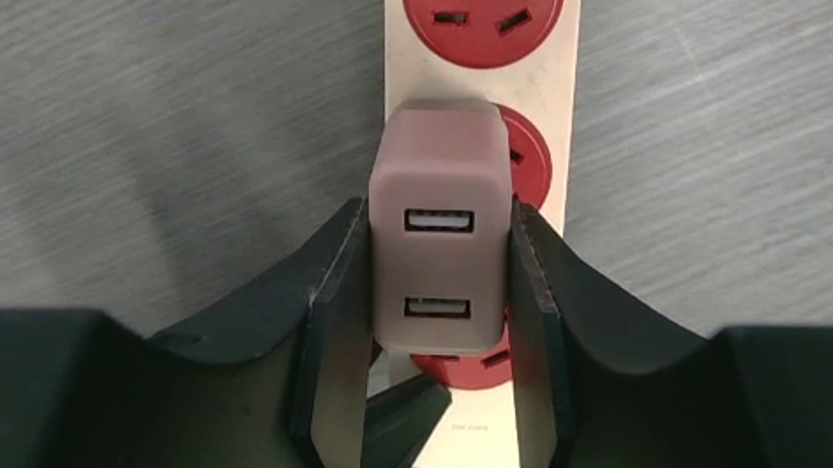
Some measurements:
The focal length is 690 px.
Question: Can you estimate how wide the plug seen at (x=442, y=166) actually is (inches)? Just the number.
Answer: 1.0

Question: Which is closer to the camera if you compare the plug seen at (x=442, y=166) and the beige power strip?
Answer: plug

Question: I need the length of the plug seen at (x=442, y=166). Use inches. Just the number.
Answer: 2.0

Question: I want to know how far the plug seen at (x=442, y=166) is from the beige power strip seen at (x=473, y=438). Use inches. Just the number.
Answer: 4.0

